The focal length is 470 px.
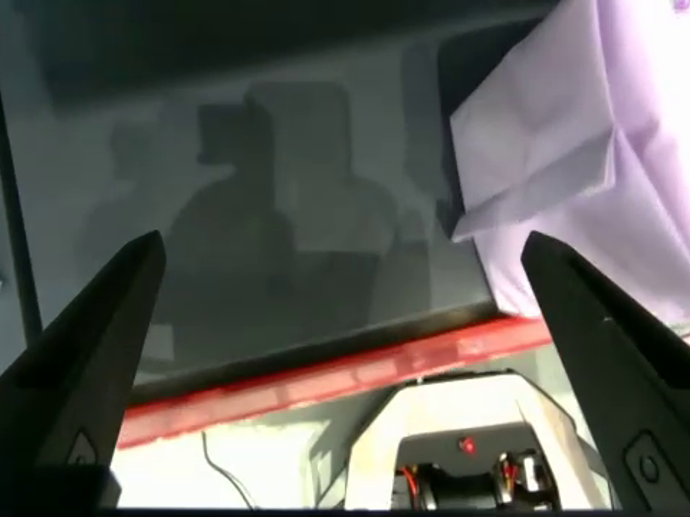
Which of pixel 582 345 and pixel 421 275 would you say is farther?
pixel 421 275

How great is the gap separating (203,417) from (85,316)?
0.106 meters

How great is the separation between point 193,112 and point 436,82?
110 millimetres

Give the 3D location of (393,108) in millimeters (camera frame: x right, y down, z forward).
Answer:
(21, -67, 214)

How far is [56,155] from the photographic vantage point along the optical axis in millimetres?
195

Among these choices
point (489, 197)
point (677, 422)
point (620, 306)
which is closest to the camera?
point (677, 422)

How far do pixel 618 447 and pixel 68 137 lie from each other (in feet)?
0.718

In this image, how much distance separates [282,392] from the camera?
186 millimetres

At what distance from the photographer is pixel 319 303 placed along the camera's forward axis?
197 mm

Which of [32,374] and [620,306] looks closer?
[32,374]

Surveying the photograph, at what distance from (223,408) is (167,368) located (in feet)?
0.091

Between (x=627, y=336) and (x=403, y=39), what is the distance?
0.575 feet

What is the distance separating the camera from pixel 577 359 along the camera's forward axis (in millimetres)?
106

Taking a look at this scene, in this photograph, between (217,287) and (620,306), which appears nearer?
(620,306)

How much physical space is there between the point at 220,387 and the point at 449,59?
176 millimetres

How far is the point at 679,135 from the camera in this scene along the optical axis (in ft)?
0.361

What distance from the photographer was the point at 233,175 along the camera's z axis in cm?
20.1

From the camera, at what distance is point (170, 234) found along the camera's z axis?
195 mm

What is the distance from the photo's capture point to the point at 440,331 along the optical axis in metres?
0.203

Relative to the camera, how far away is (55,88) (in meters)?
0.199

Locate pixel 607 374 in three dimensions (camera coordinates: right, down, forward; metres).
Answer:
(0.050, 0.022, 0.094)

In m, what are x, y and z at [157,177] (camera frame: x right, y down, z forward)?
(-0.081, -0.035, 0.198)

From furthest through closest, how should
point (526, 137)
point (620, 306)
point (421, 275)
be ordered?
point (421, 275) → point (526, 137) → point (620, 306)
